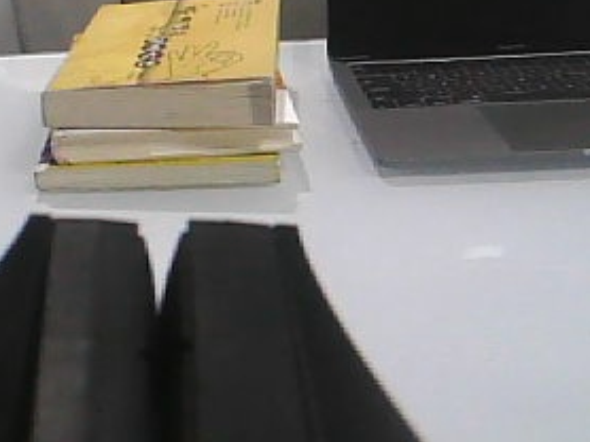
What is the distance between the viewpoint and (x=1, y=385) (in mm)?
85

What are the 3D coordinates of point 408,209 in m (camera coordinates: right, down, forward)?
(0.065, -0.008, 0.620)

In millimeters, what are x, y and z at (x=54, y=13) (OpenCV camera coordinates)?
(-271, -231, 1142)

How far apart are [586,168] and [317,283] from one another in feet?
1.929

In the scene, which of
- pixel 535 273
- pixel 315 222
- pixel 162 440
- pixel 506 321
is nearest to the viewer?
pixel 162 440

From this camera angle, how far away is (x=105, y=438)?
0.273 ft

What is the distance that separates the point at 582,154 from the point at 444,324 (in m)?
0.214

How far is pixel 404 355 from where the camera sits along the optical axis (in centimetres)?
49.0

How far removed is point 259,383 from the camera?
0.090 m

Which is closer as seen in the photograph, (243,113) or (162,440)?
(162,440)

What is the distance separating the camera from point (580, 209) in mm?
622

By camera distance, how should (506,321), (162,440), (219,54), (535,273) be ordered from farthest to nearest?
(219,54)
(535,273)
(506,321)
(162,440)

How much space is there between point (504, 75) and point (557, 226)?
9.02 inches

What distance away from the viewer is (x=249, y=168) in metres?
0.645

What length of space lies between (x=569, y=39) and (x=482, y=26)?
7.0 cm

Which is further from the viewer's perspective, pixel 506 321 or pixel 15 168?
pixel 15 168

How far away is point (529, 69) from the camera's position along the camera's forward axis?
2.666ft

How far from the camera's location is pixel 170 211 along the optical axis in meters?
0.618

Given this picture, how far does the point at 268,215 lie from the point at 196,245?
505 mm

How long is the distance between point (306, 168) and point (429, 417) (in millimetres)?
251

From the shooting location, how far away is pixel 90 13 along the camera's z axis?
116.4 centimetres

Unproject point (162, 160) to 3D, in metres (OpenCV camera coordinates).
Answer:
(-0.081, -0.036, 0.641)

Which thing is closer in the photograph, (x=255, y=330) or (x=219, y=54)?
(x=255, y=330)
